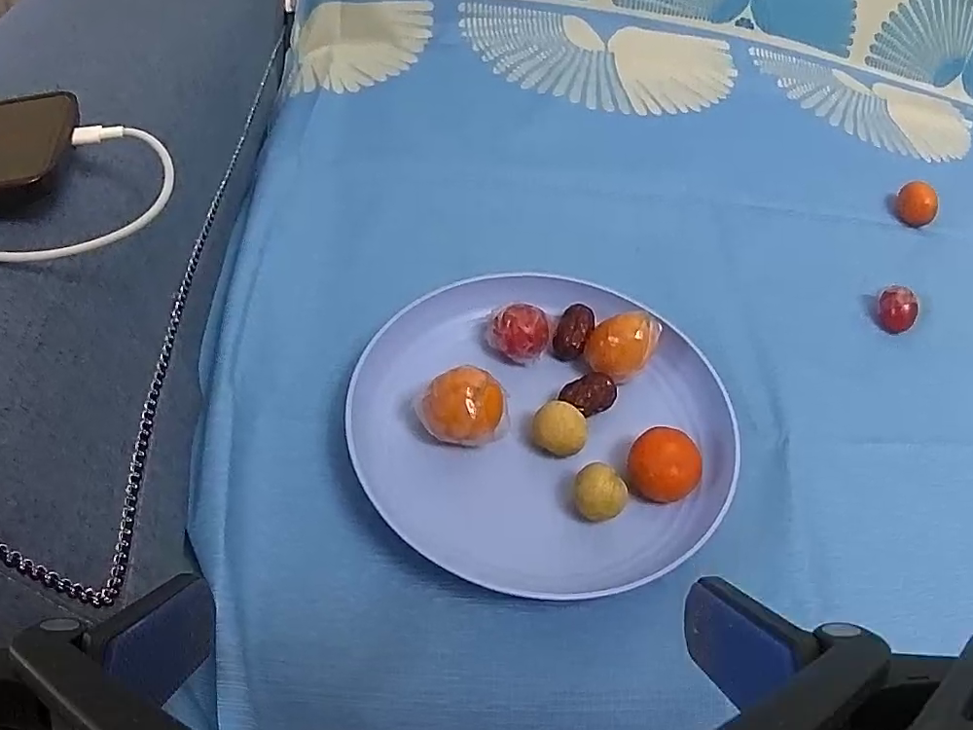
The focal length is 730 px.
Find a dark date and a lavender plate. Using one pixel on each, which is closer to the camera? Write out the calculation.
Dark date: at (575, 325), depth ≈ 39.1 cm
Lavender plate: at (488, 514), depth ≈ 33.8 cm
Depths: 33.8 < 39.1
Answer: lavender plate
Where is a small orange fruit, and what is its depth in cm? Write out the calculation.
Pixel: (662, 461)
Edges: (664, 426), (664, 502)
Size in the image = 502 − 426 = 76 px
Real size ≈ 3.6 cm
Depth = focal length × real size ÷ size in the image = 730 × 3.6 ÷ 76 = 34.6 cm
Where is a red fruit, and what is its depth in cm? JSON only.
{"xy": [894, 308], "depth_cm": 42.0}
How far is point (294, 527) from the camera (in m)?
0.33
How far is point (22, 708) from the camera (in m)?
0.08
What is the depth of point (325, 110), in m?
0.54
